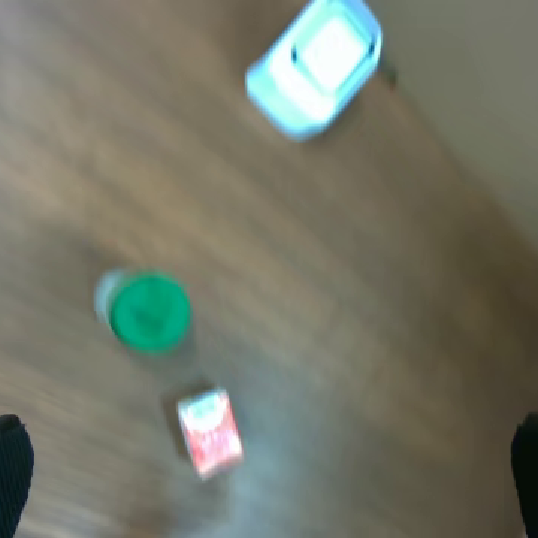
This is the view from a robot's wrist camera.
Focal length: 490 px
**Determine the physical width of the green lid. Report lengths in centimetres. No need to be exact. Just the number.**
7

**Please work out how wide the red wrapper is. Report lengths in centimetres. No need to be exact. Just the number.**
5

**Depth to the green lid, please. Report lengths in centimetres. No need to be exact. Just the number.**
41

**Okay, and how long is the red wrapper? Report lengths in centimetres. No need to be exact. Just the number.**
8

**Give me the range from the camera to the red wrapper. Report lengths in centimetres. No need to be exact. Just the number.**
50

